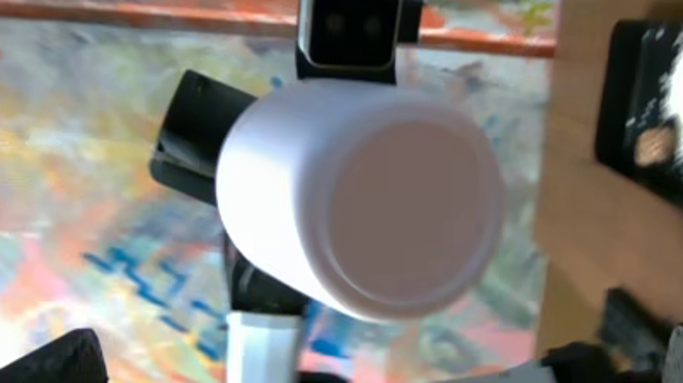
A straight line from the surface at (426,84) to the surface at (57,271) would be 31.5in long.
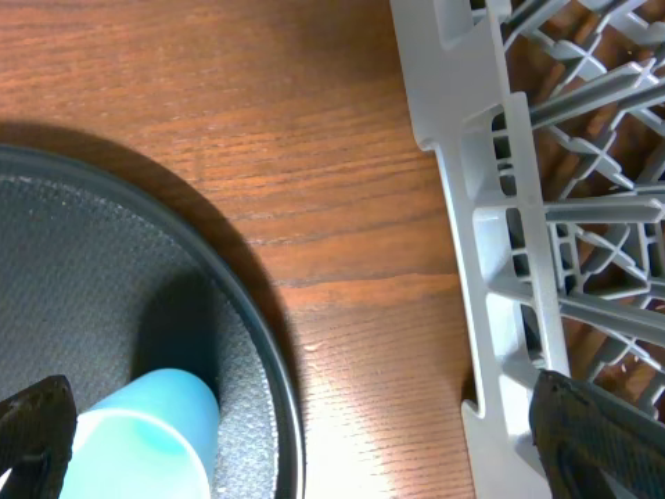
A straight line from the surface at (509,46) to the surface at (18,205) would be 11.6in long.
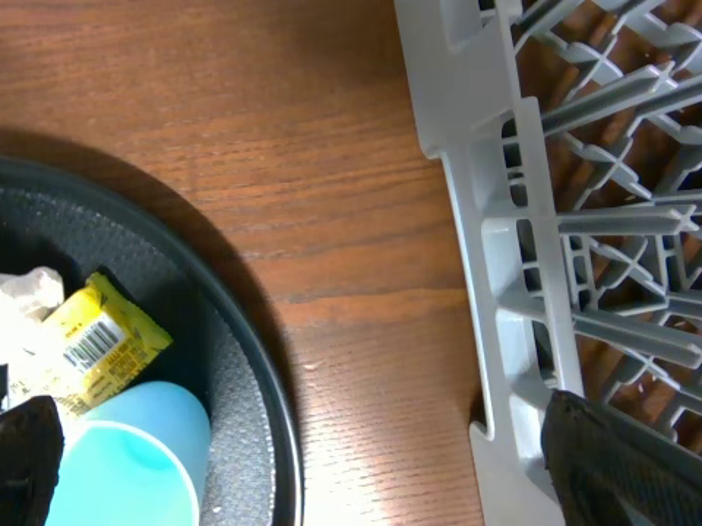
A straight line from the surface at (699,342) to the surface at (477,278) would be 3.3in long.
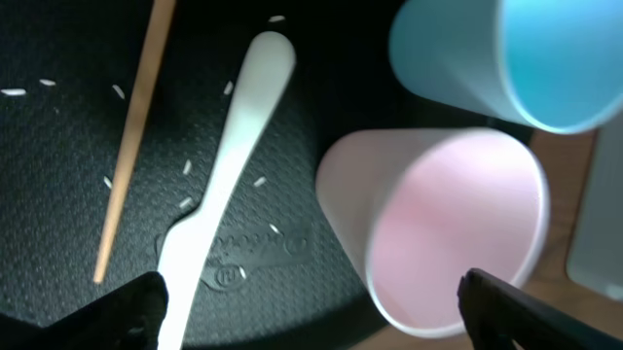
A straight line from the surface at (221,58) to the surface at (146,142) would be 2.0in long.
